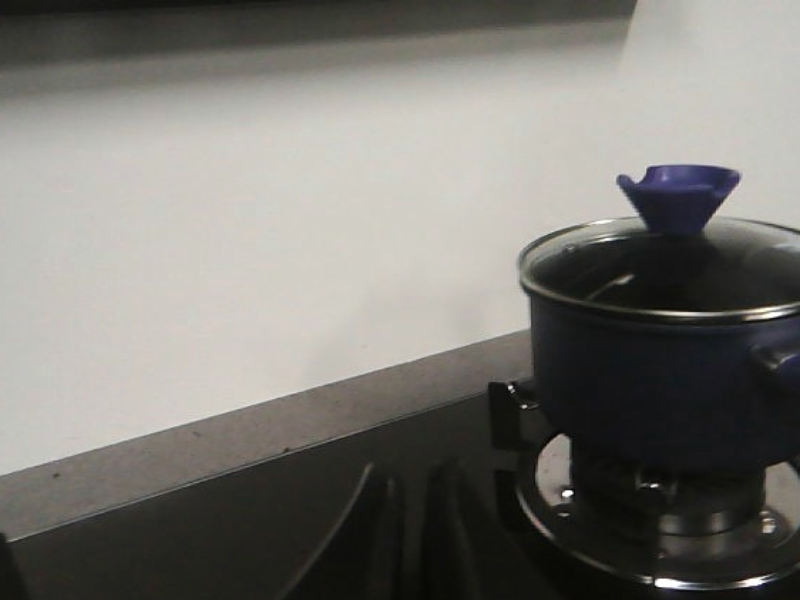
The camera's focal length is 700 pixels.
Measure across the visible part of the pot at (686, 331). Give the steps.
Actual size ~ 16.1 cm
Edge pixels: (675, 165), (717, 470)
Size in the image = sqrt((717 - 675)**2 + (470 - 165)**2) = 308 px
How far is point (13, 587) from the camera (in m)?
0.386
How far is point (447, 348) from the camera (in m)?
0.642
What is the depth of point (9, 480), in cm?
51.4
